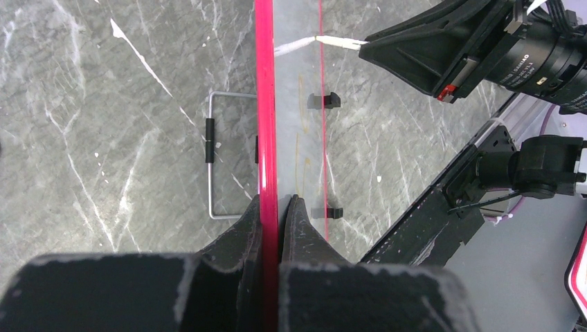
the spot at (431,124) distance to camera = 50.1 centimetres
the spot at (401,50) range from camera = 27.0 centimetres
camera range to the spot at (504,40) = 21.1 centimetres
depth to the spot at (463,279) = 52.1 centimetres
